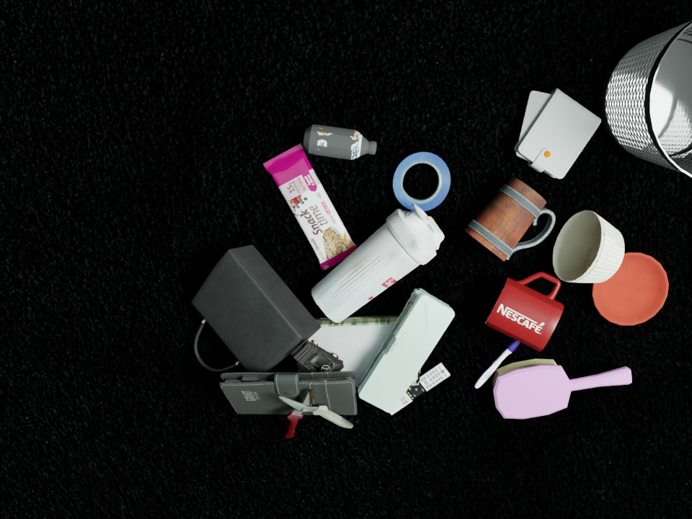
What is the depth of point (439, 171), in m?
1.039
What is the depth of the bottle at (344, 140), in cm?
101.9
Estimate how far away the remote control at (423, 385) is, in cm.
113.0
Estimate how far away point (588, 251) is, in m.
1.000
